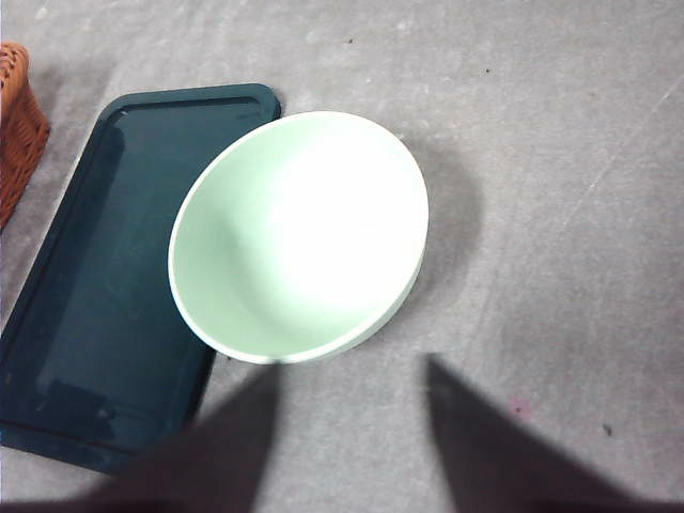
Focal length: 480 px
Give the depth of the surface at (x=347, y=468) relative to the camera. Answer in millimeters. Roughly 236 mm
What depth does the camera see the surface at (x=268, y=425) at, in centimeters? Roughly 10.9 cm
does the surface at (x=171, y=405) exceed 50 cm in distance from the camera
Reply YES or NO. NO
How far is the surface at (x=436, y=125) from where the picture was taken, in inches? Roughly 11.9 in
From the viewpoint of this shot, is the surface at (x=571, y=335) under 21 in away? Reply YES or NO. YES
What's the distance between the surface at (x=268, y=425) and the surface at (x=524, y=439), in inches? Roughly 2.2 in
